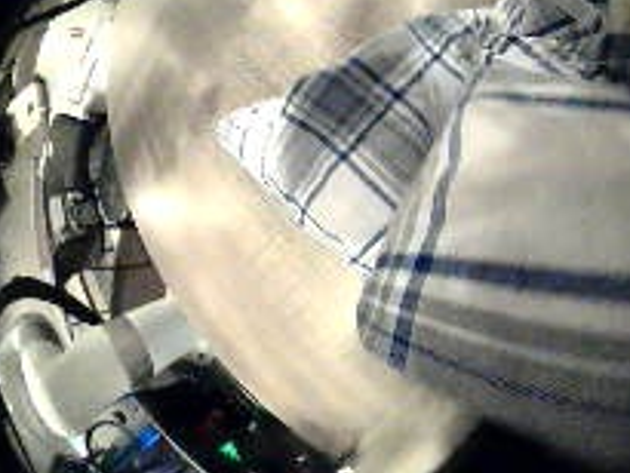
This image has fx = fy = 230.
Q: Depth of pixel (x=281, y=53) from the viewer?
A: approx. 14.6 centimeters
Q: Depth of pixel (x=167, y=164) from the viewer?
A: approx. 22.2 centimeters
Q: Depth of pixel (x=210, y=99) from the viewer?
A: approx. 18.3 centimeters
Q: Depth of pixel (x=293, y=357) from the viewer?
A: approx. 19.2 centimeters
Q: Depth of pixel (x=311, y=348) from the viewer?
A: approx. 18.1 centimeters
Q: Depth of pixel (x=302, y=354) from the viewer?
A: approx. 18.6 centimeters
